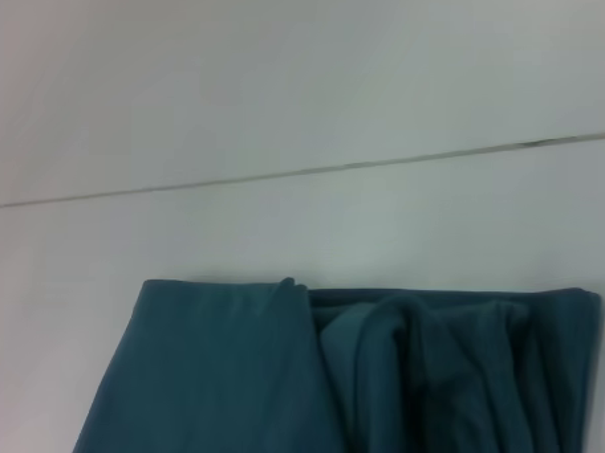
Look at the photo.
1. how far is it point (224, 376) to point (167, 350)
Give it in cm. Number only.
5.5
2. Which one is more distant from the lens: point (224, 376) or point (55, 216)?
point (55, 216)
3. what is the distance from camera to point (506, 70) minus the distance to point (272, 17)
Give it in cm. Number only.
-16.6
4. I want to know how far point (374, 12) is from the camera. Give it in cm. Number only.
53.1
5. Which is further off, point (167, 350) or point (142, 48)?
point (142, 48)
